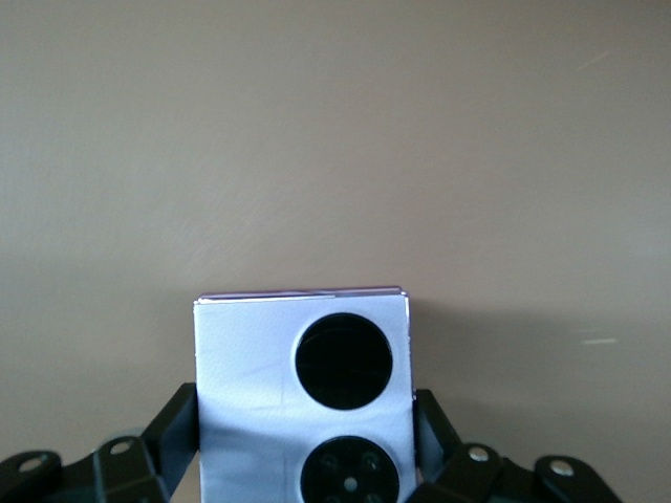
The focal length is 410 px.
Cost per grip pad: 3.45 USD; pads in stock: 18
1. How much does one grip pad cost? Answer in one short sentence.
One grip pad costs 3.45 USD.
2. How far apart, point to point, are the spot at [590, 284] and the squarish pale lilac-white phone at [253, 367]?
I get 6.4 in.
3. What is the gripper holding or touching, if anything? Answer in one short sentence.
The gripper's black jaws are on either side of a pale lilac-white phone and seem to be touching it.
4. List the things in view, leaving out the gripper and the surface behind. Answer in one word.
Phone
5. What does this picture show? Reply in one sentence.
A squarish pale lilac phone with two round black camera areas sits between black gripper jaws in front of a plain beige-grey surface.
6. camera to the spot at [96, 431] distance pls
7.7 in.
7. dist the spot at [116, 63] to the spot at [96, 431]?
I get 7.2 in.
